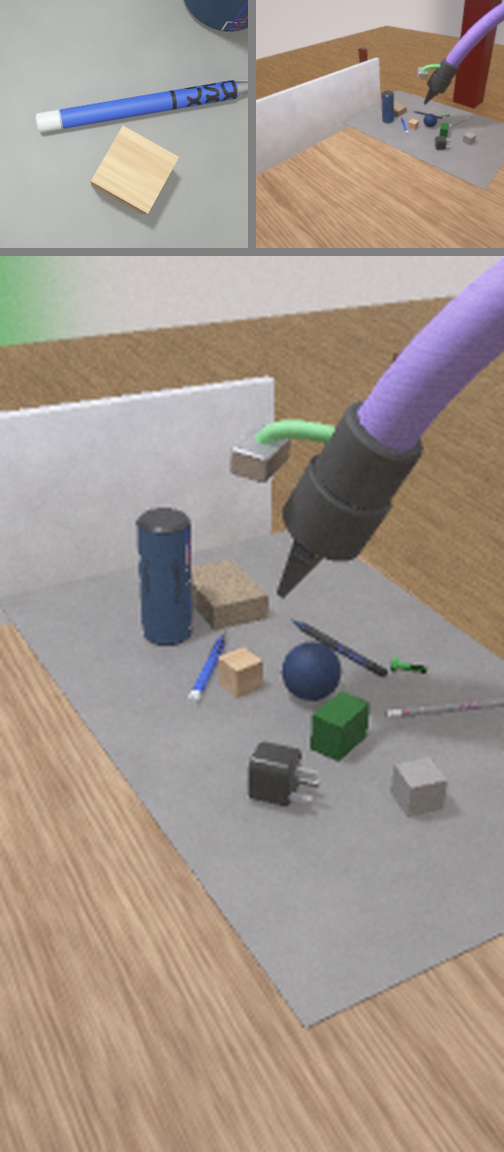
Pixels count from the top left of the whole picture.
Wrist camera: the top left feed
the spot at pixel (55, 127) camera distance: 9.0 inches.
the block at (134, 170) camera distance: 8.0 inches.
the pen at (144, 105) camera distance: 9.1 inches.
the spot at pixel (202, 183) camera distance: 9.2 inches.
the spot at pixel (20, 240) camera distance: 8.7 inches.
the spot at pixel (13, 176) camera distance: 9.0 inches.
